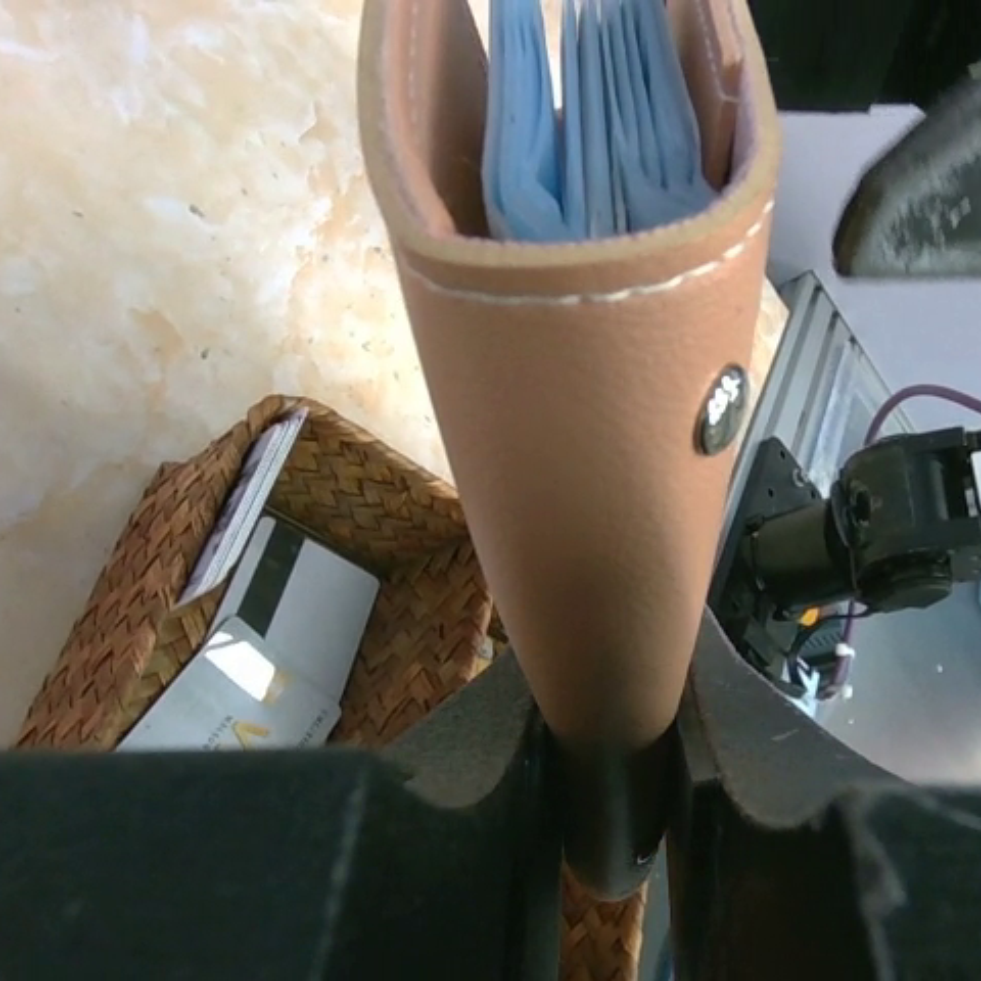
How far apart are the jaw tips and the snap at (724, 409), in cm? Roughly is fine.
Looks like 9 centimetres.
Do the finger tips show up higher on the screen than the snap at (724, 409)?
No.
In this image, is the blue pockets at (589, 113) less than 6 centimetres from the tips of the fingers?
no
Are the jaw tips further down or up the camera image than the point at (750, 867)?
In the camera image, the jaw tips appear further up.
